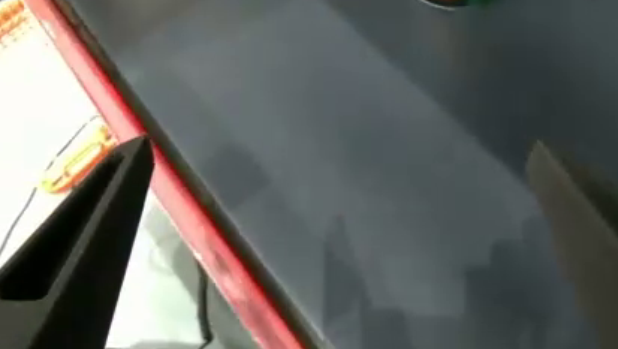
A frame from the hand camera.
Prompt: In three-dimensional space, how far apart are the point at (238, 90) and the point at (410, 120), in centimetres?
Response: 11.2 cm

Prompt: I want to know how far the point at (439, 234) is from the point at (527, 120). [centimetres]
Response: 9.2 cm

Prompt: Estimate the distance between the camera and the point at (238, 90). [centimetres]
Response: 32.0 cm

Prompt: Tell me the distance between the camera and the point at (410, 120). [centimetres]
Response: 30.1 cm

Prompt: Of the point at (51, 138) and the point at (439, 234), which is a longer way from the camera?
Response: the point at (51, 138)

